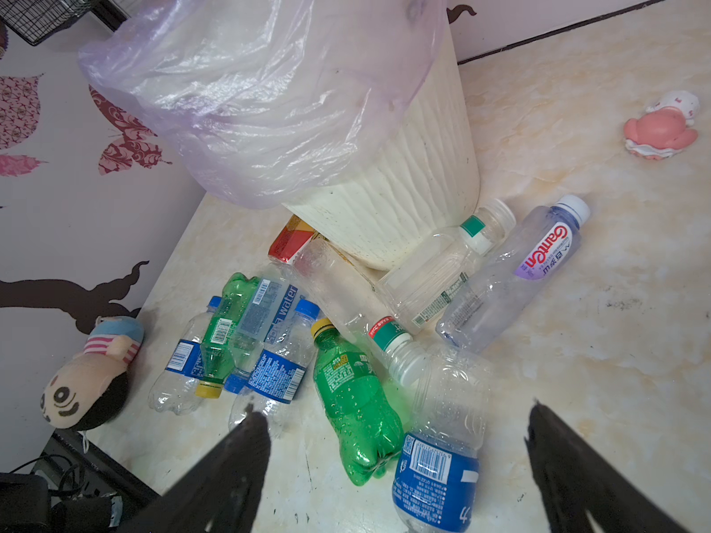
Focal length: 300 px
To grasp the green bottle at (357, 405), the gripper must open about 5.9 cm.
The direct distance between the green bottle at (357, 405) and the blue-label bottle at (438, 480) works out to 9.5 cm.
The real-world length of the green bottle at (357, 405) comes to approximately 14.8 cm.
